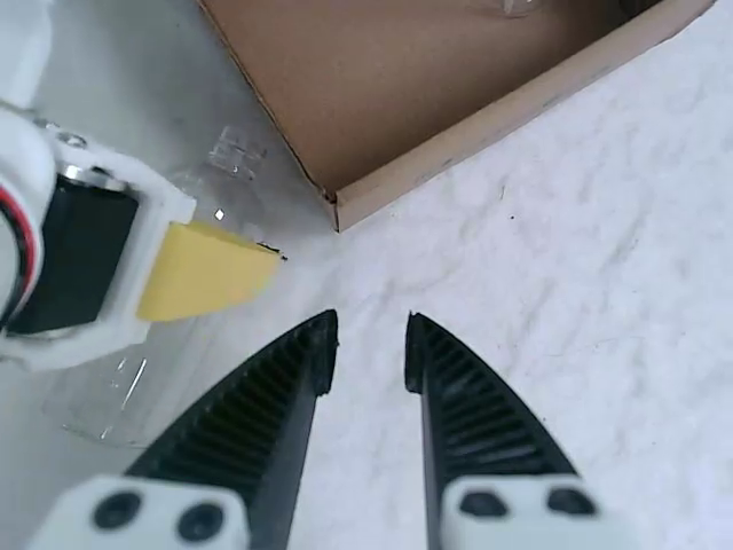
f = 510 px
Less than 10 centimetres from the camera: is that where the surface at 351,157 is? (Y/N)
N.

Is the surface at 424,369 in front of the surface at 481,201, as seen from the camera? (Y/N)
Y.

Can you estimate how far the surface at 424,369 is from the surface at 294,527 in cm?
13.0 centimetres.

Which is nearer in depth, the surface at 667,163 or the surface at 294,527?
The surface at 294,527.

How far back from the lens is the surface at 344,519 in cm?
21.2 centimetres.

